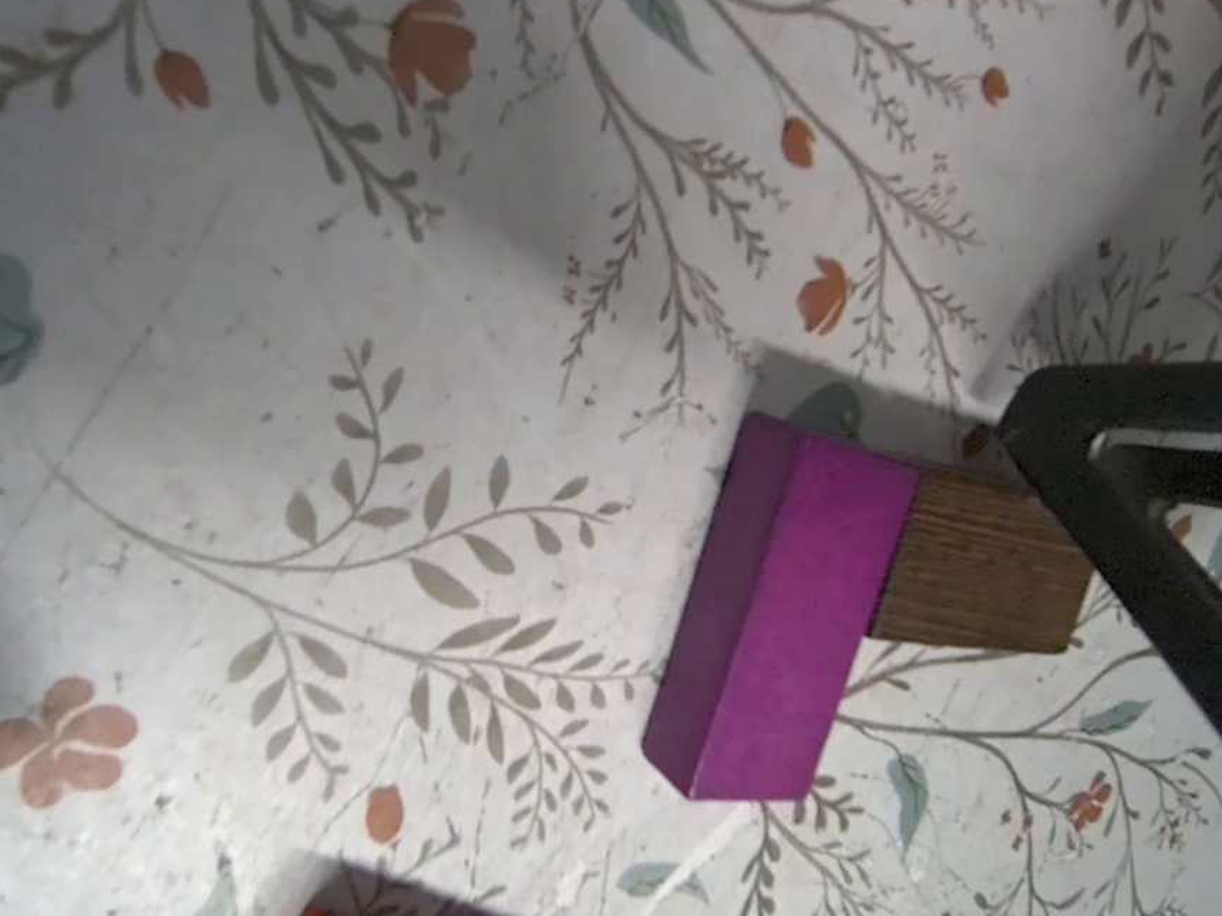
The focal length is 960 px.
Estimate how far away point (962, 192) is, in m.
0.167
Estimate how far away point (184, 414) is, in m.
0.116
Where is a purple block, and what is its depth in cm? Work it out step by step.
Position in the image: (808, 524)
Endpoints: (710, 798), (835, 441)
Size in the image = √((835 − 710)² + (798 − 441)²) = 378 px
Actual size ≈ 5.8 cm
Depth = focal length × actual size ÷ size in the image = 960 × 5.8 ÷ 378 = 14.7 cm
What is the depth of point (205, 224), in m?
0.112
